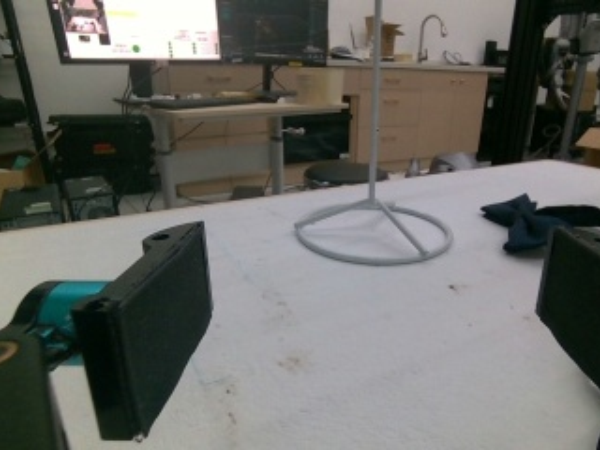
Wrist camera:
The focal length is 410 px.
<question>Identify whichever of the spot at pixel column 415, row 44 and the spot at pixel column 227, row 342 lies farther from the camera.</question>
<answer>The spot at pixel column 415, row 44 lies farther out.</answer>
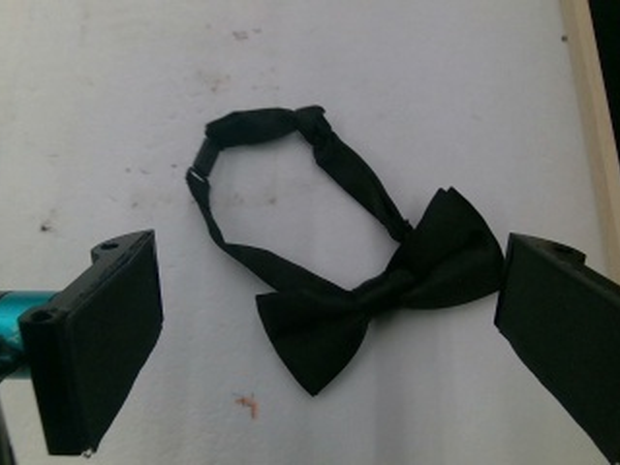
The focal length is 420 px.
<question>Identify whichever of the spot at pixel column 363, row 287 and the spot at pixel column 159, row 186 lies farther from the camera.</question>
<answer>The spot at pixel column 159, row 186 lies farther out.</answer>
